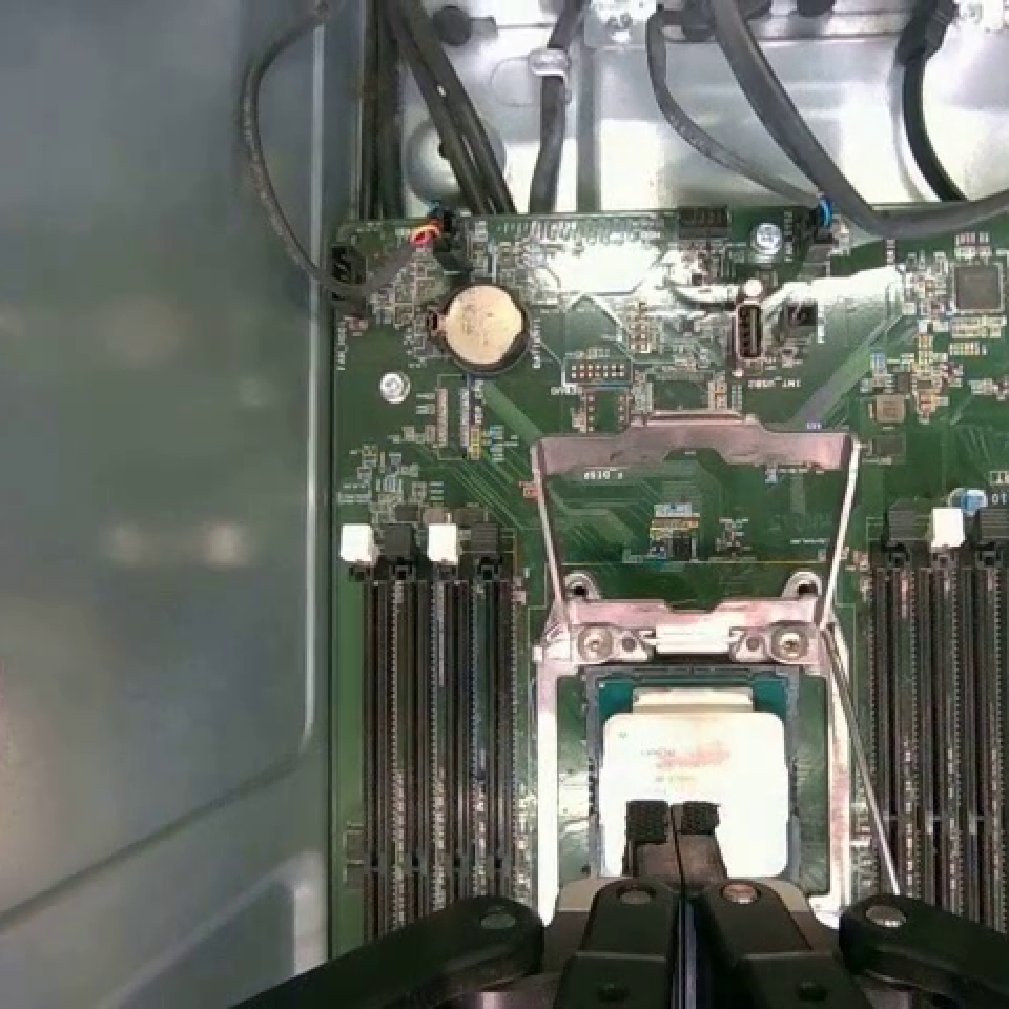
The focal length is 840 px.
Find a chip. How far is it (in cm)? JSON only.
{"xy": [688, 785], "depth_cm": 19.4}
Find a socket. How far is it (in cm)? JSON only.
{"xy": [686, 635], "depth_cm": 19.9}
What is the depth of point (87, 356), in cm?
12.5
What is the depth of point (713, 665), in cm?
20.1
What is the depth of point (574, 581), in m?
0.21
